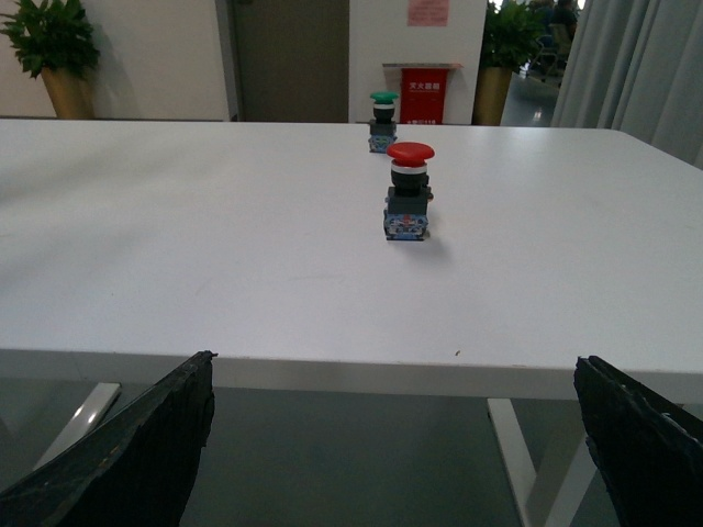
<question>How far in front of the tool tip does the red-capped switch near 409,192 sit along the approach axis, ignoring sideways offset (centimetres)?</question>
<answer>26.1 cm along the approach axis.</answer>
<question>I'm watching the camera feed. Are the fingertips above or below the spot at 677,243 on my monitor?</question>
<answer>In the picture, the fingertips are below the spot at 677,243.</answer>
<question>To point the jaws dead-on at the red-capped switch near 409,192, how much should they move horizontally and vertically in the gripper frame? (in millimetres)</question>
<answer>The gripper should go 37 mm to the right and 54 mm down.</answer>
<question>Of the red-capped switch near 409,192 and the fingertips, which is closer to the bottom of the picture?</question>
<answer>The fingertips are closer to the bottom edge than the red-capped switch near 409,192.</answer>
